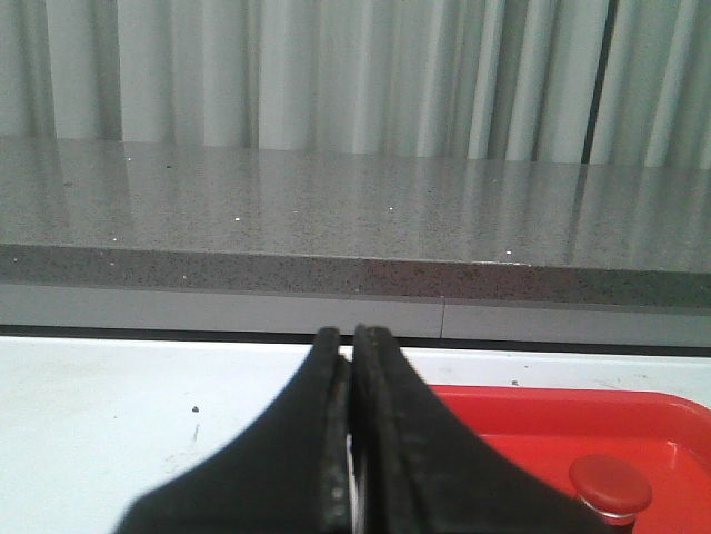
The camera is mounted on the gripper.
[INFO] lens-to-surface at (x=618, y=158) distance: 116.2 centimeters
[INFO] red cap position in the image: (x=610, y=485)
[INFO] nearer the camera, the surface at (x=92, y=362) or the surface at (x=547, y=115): The surface at (x=92, y=362)
